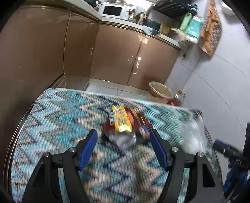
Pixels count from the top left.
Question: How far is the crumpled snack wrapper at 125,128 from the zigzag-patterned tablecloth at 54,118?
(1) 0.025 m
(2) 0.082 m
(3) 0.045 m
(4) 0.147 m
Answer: 4

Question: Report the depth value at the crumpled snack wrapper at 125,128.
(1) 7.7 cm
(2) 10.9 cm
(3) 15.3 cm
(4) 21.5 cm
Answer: 3

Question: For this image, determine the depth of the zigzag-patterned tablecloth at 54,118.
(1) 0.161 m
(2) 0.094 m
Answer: 1

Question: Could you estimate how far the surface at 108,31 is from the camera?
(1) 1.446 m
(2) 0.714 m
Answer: 2

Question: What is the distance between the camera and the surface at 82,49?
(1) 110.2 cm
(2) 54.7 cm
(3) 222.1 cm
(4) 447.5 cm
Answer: 2

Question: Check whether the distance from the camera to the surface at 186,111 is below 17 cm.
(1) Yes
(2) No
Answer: 2

